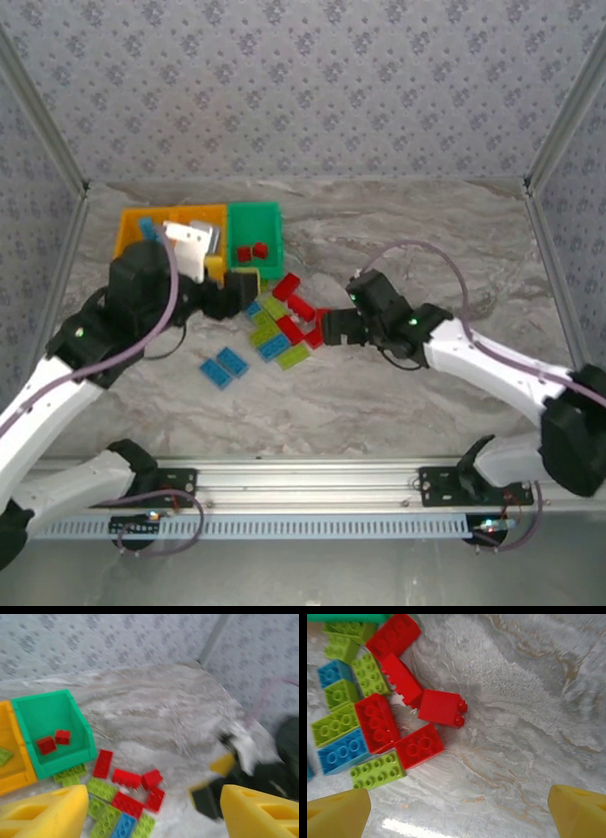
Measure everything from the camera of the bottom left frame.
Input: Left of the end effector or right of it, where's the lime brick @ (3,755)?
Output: Left
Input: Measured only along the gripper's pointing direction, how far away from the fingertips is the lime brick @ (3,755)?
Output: Around 24.1 centimeters
